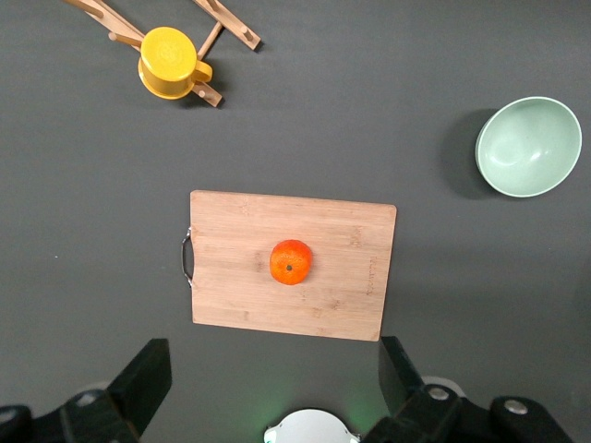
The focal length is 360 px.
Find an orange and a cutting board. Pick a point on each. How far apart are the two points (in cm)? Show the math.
Orange: pixel (290, 262), depth ≈ 53.5 cm
Cutting board: pixel (236, 228), depth ≈ 58.7 cm
Gap across the image ≈ 10.2 cm
Depth gap = 58.7 - 53.5 = 5.2 cm
Straight-line distance = √(gap across the image² + depth gap²) = √(10.2² + 5.2²) = 11.4 cm
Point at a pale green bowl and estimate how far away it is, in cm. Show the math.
Position in the image: (528, 145)
Edges: (496, 113), (562, 179)
Size in the image = √((562 - 496)² + (179 - 113)²) = 93 px
Actual size ≈ 13.0 cm
Depth = focal length · actual size / size in the image = 360 · 13.0 / 93 = 50.3 cm
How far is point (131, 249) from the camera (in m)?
0.62
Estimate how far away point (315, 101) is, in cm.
54.1
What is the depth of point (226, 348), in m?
0.65
